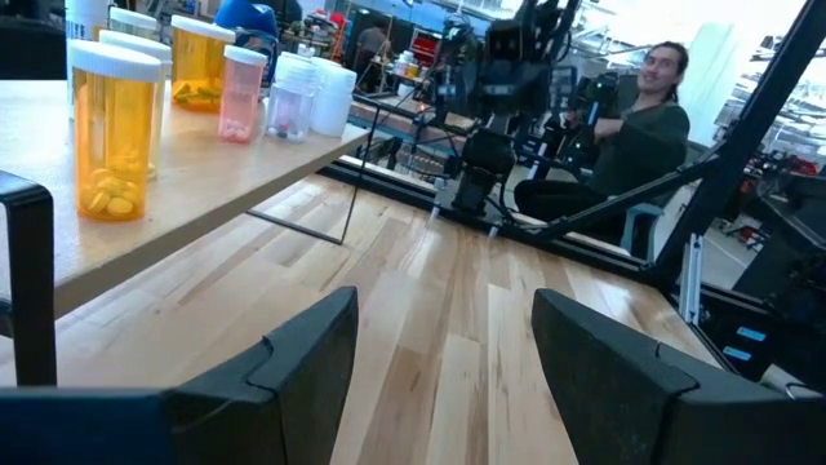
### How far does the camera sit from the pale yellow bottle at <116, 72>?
13.8 cm

